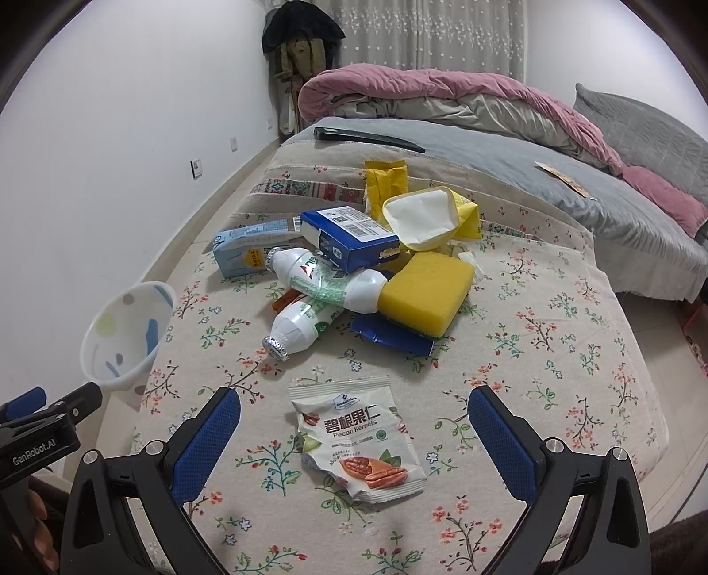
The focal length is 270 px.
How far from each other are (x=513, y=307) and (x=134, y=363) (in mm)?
587

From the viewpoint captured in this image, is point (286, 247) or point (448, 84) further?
point (448, 84)

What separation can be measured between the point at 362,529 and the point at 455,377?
14.3cm

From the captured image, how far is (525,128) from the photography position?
0.81 meters

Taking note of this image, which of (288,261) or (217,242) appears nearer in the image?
(288,261)

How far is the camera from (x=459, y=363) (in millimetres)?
227

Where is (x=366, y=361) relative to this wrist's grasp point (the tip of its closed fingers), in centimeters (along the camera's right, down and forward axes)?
(0.8, 0.6, 10.1)

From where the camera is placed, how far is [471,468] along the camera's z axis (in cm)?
16.3

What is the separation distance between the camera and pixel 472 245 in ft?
1.13

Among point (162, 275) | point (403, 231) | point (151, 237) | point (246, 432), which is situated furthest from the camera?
point (162, 275)

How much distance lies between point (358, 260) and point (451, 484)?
19.0 cm

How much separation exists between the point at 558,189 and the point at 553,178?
0.234 feet

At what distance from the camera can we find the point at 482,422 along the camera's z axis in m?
0.09

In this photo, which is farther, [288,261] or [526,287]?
[526,287]

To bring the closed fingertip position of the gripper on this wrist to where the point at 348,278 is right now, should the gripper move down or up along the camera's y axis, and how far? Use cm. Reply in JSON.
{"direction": "up", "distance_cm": 6.4}

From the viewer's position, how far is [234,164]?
1370 millimetres

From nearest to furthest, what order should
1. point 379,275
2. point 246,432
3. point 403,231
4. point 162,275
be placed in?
point 246,432, point 379,275, point 403,231, point 162,275

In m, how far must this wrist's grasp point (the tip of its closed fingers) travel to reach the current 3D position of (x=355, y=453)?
0.07

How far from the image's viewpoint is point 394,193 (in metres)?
0.31

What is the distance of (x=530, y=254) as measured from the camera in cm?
33.5

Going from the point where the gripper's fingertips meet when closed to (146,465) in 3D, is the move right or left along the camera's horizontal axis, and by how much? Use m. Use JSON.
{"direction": "left", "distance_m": 0.060}

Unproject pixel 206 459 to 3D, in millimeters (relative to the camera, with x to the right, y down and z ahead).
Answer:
(-50, 50, 72)

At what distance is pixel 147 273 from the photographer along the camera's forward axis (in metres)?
0.72

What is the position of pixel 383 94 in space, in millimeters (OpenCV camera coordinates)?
(104, -800, 770)

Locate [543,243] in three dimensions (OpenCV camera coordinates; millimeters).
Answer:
(286, -103, 335)

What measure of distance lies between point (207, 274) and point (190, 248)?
2.764 feet

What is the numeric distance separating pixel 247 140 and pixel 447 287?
1.90m
